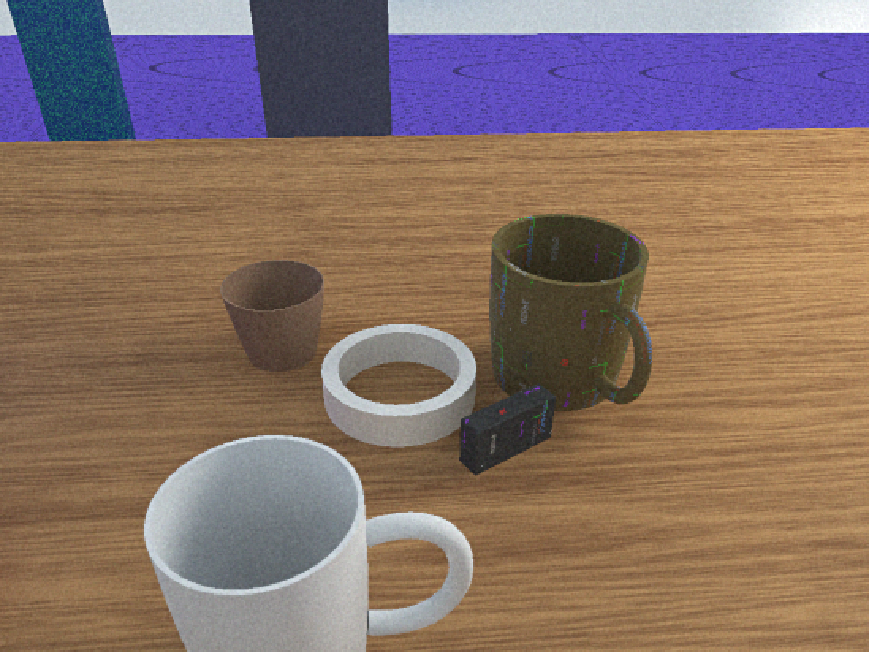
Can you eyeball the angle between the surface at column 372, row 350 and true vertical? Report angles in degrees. 0
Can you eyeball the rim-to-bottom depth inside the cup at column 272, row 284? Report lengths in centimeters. 4.8
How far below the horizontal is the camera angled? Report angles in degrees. 33
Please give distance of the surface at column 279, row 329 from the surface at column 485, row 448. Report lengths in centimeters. 15.4
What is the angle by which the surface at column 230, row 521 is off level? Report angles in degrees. 88
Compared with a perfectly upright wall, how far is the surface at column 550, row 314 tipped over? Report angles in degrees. 1
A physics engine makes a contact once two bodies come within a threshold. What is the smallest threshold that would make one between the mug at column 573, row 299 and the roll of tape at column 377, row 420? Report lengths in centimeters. 1.4
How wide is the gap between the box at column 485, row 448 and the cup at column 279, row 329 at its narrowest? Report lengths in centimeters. 13.0
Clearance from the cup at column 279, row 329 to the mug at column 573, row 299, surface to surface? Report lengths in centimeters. 10.8
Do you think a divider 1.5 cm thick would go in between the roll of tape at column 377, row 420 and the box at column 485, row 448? Yep
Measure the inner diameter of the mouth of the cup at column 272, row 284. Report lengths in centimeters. 6.4
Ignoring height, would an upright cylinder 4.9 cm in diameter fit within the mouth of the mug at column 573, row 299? Yep
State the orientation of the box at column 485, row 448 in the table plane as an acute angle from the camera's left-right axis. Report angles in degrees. 35
